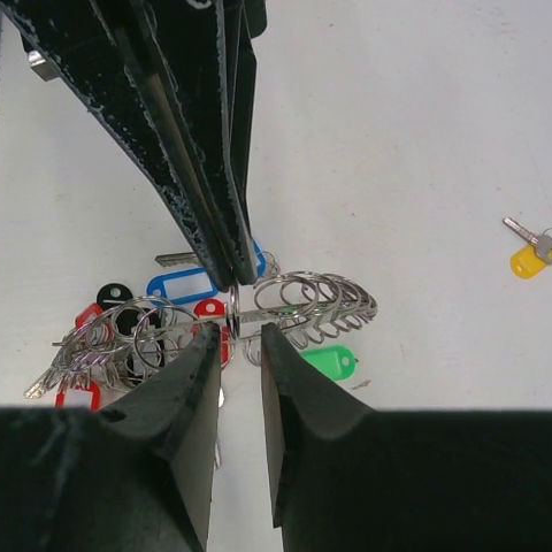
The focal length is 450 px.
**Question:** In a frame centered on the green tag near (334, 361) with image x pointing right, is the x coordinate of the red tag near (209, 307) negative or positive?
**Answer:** Negative

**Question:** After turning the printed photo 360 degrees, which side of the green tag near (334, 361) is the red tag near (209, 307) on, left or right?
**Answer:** Left

